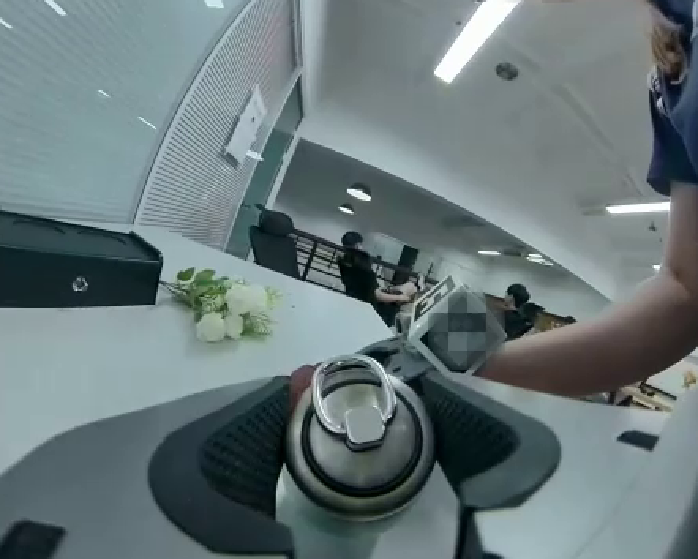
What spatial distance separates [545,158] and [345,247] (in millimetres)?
3721

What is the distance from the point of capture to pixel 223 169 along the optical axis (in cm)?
134.7

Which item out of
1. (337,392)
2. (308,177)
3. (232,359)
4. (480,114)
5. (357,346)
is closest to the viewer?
(337,392)

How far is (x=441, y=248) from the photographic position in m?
4.289

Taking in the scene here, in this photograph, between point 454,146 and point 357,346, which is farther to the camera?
point 454,146

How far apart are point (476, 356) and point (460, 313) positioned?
0.041 meters

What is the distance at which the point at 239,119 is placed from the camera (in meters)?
1.209

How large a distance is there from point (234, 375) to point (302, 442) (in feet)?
0.757

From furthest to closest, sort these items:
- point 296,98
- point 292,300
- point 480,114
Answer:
1. point 480,114
2. point 296,98
3. point 292,300

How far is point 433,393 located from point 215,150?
5.046ft

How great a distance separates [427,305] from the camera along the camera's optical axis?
222mm

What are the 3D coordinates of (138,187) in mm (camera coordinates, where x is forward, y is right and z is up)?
(711, -821, 343)

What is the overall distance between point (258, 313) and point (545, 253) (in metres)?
4.810

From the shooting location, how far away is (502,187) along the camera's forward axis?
123.44 inches

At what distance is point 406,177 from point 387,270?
1.347 metres

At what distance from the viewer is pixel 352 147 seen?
2860mm

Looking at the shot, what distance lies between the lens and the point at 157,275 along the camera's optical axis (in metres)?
0.309

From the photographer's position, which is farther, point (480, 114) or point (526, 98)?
point (480, 114)

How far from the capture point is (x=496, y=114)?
2.651 meters

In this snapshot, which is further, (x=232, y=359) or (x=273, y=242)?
(x=273, y=242)

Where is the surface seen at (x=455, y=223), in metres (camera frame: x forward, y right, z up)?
(4.130, 1.989, 1.033)

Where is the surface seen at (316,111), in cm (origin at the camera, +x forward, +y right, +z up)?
(268.0, -43.7, 219.4)

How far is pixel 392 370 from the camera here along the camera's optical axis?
0.218 m
